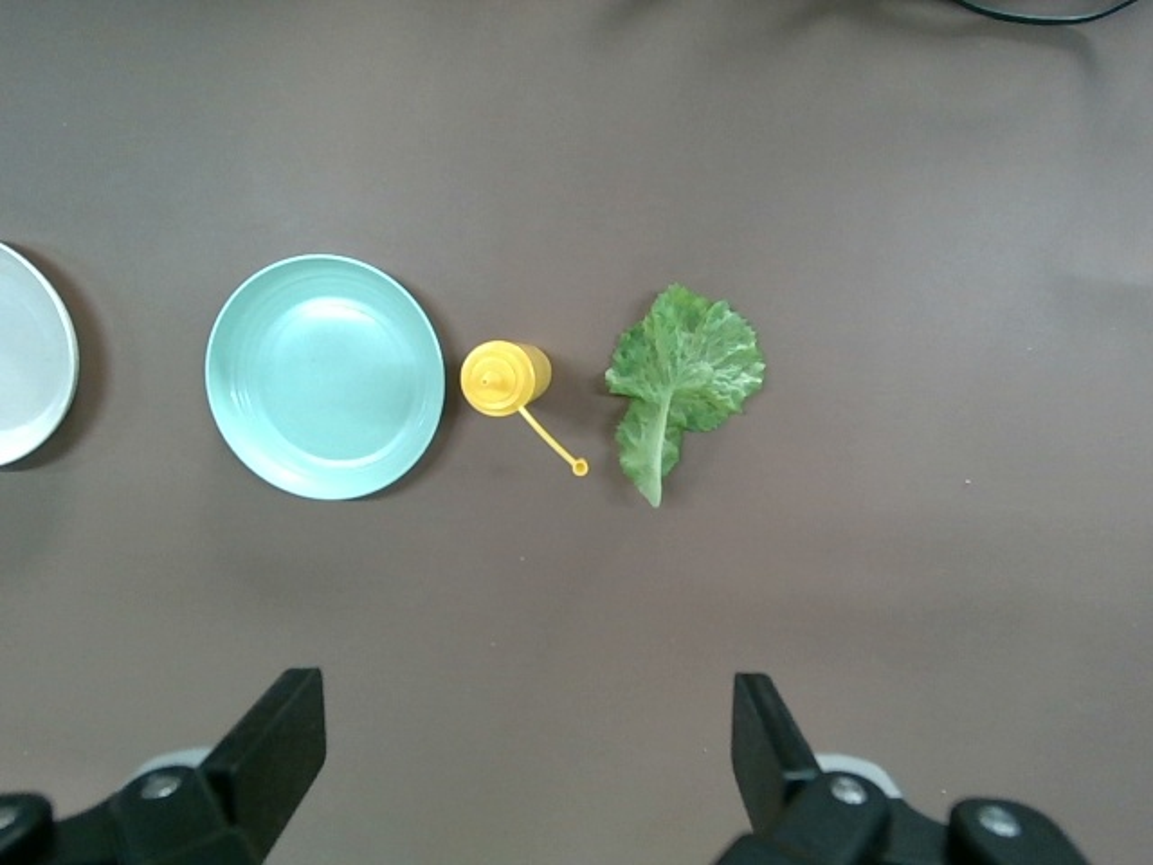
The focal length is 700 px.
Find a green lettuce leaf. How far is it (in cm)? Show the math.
Location: (690, 361)
Endpoints: (618, 446), (733, 313)
Size in pixels = sqrt((733 - 618)^2 + (446 - 313)^2) = 176 px
True size ≈ 14.2 cm
Distance = focal length * true size / size in pixels = 700 * 14.2 / 176 = 56.5 cm
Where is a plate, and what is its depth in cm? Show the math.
Location: (326, 361)
Endpoints: (325, 254), (325, 498)
Size in pixels = 498 - 254 = 244 px
True size ≈ 19.9 cm
Distance = focal length * true size / size in pixels = 700 * 19.9 / 244 = 57.1 cm
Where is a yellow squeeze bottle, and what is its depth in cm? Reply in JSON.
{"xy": [507, 377], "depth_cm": 43.2}
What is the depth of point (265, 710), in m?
0.129
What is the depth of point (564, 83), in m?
0.551
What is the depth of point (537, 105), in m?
0.554
